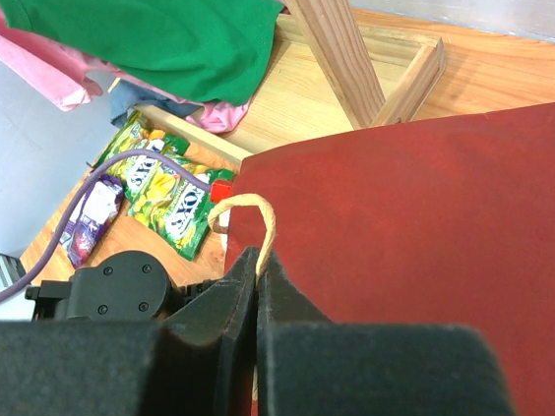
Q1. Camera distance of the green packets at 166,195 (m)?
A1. Roughly 0.582 m.

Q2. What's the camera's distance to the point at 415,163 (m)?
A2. I'd estimate 0.245 m.

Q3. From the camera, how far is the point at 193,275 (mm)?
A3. Close to 533 mm.

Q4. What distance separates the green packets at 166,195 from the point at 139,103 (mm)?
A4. 206 mm

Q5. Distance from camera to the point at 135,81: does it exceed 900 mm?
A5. no

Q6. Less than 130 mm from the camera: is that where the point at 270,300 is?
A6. yes

